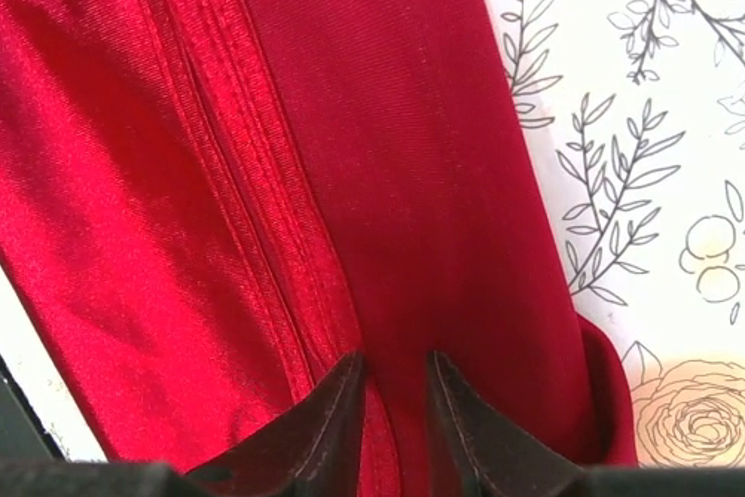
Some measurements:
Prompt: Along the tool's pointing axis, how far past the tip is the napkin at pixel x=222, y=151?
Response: approximately 4 centimeters

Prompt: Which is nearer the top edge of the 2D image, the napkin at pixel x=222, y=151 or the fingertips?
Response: the napkin at pixel x=222, y=151

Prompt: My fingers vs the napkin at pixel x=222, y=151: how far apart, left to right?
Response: 4 centimeters to the left

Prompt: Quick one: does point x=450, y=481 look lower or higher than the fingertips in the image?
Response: lower

